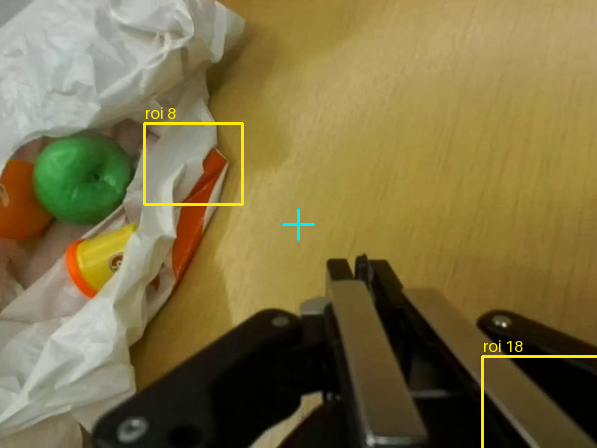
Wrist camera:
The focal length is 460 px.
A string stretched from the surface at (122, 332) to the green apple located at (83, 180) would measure 149 millimetres.
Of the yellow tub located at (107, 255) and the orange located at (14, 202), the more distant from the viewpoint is the orange.
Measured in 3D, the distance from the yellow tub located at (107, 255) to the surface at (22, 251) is 169 millimetres.
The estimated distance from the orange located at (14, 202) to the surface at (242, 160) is 219 millimetres.
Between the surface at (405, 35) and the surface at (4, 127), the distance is 321 millimetres.
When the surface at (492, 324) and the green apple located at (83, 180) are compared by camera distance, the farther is the green apple located at (83, 180).
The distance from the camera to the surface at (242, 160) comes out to 375 millimetres.
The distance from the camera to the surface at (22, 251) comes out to 447 millimetres.
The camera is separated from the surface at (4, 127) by 352 millimetres.
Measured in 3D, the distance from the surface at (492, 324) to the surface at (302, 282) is 192 millimetres.
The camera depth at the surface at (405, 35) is 351 millimetres.
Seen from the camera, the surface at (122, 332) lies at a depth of 276 millimetres.
